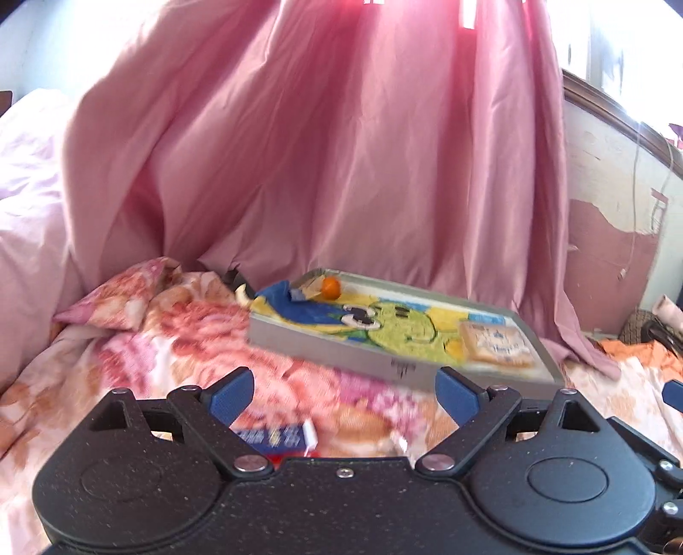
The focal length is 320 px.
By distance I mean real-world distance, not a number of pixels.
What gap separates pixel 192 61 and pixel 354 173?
307 millimetres

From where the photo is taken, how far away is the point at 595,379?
42.5 centimetres

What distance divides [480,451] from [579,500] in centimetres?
2.9

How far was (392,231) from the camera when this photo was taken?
1.755 ft

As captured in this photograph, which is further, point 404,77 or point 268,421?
point 404,77

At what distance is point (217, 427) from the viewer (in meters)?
0.075

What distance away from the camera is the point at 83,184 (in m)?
0.254

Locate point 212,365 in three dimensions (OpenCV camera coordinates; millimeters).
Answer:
(-132, 70, 293)

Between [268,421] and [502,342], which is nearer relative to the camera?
[268,421]

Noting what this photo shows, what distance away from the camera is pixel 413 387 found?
0.302 metres

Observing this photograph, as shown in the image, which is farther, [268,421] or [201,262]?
[201,262]

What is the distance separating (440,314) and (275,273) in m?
0.281

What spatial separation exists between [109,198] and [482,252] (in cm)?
53.4

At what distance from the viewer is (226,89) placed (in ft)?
1.020

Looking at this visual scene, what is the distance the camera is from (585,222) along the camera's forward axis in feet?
1.902

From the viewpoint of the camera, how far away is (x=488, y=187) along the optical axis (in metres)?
0.427

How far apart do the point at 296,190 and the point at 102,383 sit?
45.9 centimetres

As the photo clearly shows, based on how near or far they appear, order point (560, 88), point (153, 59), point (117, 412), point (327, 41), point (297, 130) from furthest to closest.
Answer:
point (297, 130), point (327, 41), point (560, 88), point (153, 59), point (117, 412)

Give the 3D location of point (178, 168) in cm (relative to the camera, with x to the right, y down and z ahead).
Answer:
(-20.9, -15.9, 33.9)

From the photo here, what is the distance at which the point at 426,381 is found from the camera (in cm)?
29.5

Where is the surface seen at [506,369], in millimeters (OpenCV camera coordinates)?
(166, 77, 294)

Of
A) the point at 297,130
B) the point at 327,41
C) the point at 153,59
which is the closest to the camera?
the point at 153,59

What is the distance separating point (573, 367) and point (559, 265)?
18.3 centimetres
